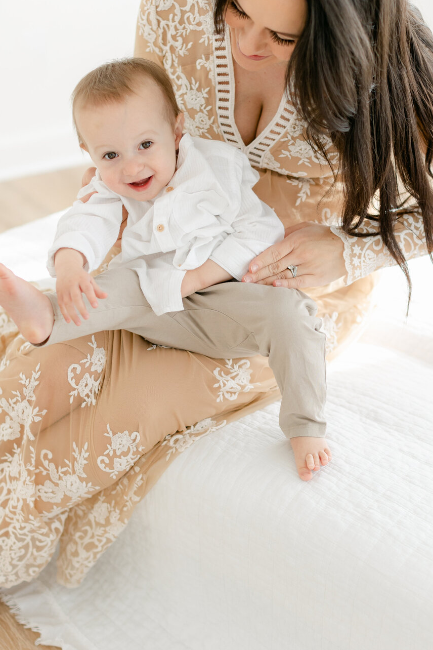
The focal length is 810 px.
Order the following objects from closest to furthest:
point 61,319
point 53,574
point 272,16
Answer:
1. point 272,16
2. point 61,319
3. point 53,574

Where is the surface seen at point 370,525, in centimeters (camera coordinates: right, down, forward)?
(21, 27, 112)

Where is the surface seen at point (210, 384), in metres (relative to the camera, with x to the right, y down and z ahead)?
(-0.01, 0.09, 1.29)

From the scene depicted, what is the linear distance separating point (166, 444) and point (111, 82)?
1.86 feet

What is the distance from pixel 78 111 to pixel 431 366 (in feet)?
2.63

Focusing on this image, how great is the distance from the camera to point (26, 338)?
1202mm

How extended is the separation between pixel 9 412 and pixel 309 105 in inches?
26.2

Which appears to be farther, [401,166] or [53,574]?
[53,574]

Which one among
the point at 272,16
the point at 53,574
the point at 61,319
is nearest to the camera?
the point at 272,16

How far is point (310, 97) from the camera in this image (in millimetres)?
1072

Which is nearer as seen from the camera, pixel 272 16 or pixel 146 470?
pixel 272 16

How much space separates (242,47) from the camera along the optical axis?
1101 mm

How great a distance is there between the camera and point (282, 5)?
1.01 metres

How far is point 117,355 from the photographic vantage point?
50.8 inches

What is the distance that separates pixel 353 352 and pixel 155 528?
1.67 ft

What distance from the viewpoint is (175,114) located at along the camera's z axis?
4.18 ft

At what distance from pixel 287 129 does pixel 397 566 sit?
69 cm

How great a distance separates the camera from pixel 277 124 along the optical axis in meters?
1.32

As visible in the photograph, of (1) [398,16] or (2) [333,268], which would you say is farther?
(2) [333,268]

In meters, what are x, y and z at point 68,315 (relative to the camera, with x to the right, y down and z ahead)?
(-0.22, -0.01, 1.18)

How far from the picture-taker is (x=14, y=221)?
2.77 m

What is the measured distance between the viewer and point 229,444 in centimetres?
128

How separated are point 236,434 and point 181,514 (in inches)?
6.0
